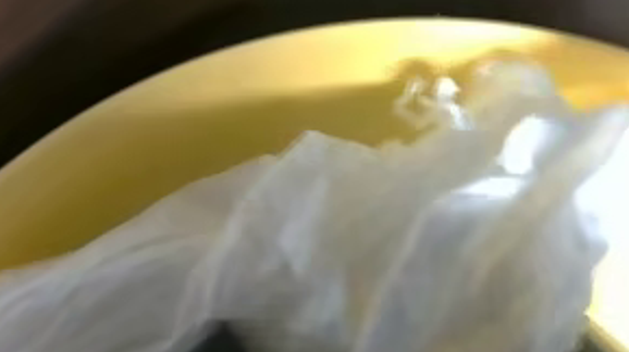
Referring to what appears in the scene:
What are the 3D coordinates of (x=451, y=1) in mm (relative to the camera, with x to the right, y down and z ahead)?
(25, -32, 124)

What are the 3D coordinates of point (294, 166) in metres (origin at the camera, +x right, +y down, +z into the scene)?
(-0.002, -0.001, 0.093)

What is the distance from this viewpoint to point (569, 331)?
0.248ft

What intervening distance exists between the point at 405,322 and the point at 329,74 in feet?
0.13

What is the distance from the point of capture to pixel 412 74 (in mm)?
101

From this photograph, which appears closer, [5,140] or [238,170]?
[238,170]

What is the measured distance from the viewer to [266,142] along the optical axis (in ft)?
0.35

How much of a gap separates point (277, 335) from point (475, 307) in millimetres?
23

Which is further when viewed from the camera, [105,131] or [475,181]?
[105,131]

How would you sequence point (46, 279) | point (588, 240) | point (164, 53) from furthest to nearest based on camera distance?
point (164, 53)
point (46, 279)
point (588, 240)

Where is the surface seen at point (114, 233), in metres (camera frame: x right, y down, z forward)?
(-0.028, 0.008, 0.103)

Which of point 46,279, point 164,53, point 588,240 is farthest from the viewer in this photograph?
point 164,53

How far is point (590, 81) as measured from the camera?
0.313ft

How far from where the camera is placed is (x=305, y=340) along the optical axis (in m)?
0.08

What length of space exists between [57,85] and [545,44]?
87mm

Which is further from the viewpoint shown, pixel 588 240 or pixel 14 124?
pixel 14 124

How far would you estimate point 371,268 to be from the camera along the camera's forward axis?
85 mm

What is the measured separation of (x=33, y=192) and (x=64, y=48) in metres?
0.04

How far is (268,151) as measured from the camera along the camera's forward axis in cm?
10.7

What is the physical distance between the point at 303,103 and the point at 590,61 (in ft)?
0.14

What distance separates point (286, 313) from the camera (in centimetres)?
8.5

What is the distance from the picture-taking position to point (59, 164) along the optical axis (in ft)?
0.35

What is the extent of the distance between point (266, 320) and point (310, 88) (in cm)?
3.5
